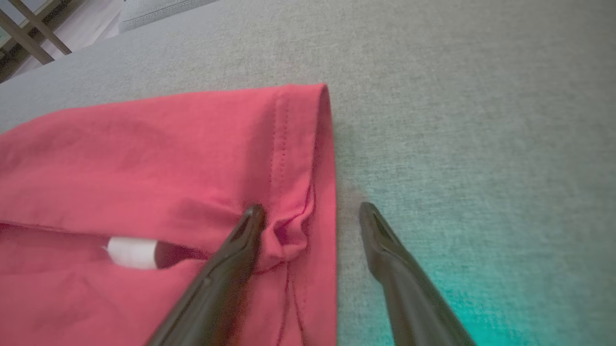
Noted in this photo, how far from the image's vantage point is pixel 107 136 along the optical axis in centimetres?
12.1

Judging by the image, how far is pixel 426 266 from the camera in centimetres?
8.4

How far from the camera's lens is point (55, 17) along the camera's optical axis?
2029 mm

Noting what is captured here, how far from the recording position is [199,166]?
0.108 m

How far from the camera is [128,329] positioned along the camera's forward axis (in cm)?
8.3

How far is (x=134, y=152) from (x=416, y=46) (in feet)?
0.529

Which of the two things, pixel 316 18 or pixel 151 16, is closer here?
pixel 316 18

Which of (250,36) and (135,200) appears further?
(250,36)

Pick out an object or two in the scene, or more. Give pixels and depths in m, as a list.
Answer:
- small white label (131, 253): 0.090 m
- bunched red hem (289, 235): 0.095 m

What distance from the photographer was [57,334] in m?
0.090

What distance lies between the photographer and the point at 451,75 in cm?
11.6

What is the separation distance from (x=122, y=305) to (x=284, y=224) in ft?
0.215

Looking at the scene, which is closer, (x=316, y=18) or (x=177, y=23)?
(x=316, y=18)

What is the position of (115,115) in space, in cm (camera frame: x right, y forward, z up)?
(-10.1, 12.1, 4.0)

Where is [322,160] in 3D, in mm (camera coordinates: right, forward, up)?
(6, 105, 14)

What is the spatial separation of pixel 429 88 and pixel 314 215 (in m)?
0.085

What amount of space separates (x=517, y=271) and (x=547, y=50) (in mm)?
117

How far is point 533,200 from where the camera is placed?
0.085 meters
